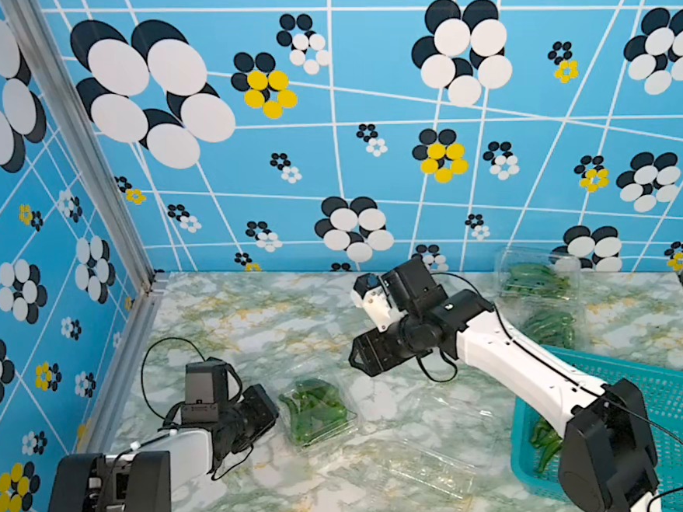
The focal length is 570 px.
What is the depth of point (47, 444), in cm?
92.9
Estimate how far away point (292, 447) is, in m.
0.91
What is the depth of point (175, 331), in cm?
113.7
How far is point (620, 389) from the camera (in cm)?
59.4
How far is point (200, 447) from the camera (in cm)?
67.4
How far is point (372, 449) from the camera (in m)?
0.98
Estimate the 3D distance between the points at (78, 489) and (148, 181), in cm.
74.8
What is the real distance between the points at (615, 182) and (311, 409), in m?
0.72
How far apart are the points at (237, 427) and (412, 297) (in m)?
0.32
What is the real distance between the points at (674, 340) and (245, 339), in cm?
84.0
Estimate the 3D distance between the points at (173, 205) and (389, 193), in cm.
42.9
